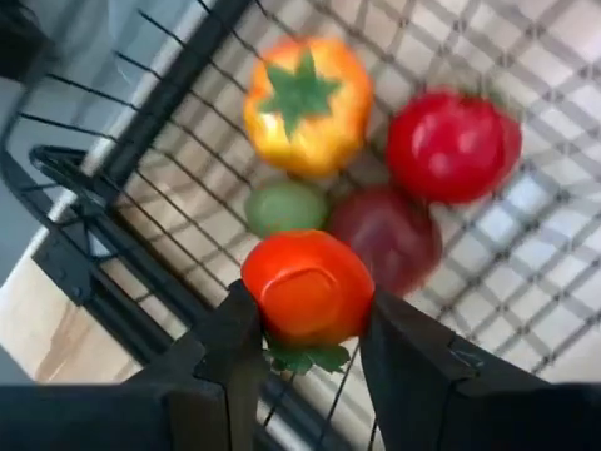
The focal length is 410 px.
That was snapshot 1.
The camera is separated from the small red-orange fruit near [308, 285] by 89 millimeters.
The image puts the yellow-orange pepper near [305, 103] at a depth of 220 millimeters.
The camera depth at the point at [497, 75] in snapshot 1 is 262 millimeters.
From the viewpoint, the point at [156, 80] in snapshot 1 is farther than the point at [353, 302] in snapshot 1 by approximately 192 millimeters.
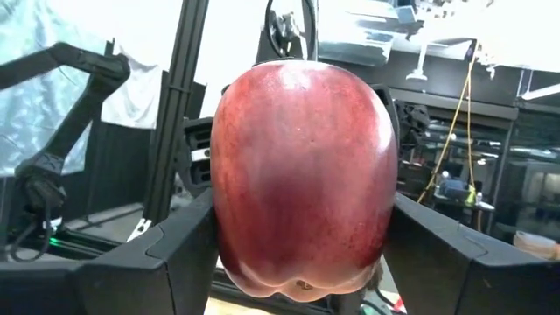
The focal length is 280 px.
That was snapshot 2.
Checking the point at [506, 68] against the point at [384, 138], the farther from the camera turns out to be the point at [506, 68].
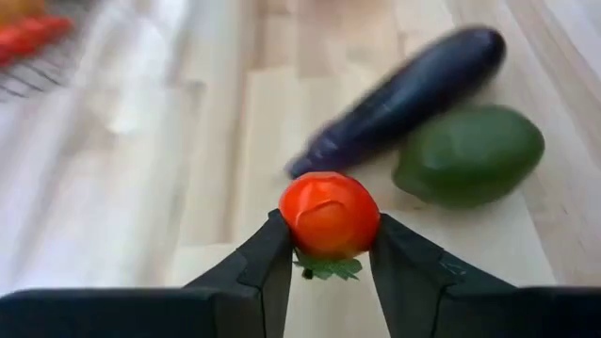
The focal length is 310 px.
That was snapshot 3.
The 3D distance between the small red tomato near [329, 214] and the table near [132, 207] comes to 195 millimeters.
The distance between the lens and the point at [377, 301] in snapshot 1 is 93 millimeters.
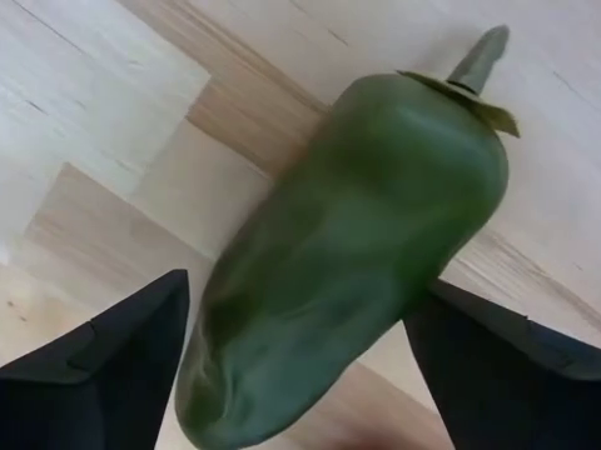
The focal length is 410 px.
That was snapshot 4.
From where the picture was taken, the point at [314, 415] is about 144 millimeters away.
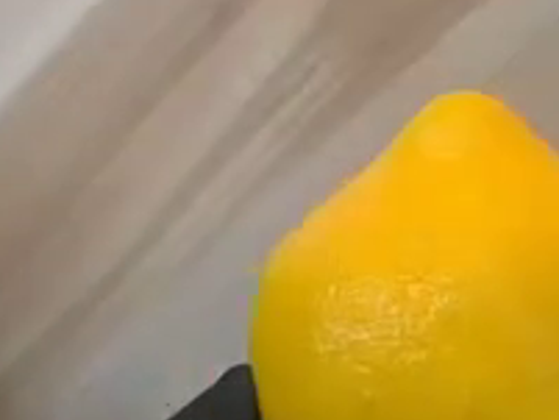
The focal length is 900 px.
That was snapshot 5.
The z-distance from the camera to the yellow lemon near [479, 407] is 78 millimeters.
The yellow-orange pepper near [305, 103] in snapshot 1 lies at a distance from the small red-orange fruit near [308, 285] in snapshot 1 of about 153 millimeters.
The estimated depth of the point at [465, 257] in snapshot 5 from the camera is 81 millimeters.
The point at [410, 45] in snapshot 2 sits 3597 millimeters from the camera.
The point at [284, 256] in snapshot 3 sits 84 millimeters from the camera.
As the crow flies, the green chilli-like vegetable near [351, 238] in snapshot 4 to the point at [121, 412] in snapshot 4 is 52 millimeters.
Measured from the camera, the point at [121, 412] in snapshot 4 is 65 millimeters away.
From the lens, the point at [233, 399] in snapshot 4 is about 97 millimeters away.
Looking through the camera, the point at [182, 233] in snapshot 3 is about 209 millimeters away.
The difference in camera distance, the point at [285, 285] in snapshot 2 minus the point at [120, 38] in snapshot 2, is -1848 millimeters.
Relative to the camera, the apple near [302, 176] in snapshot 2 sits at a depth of 77 millimeters.
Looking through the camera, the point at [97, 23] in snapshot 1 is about 1189 millimeters away.
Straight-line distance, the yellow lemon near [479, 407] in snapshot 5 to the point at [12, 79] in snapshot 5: 114 millimeters.
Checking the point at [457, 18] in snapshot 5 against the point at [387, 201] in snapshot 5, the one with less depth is the point at [387, 201] in snapshot 5.
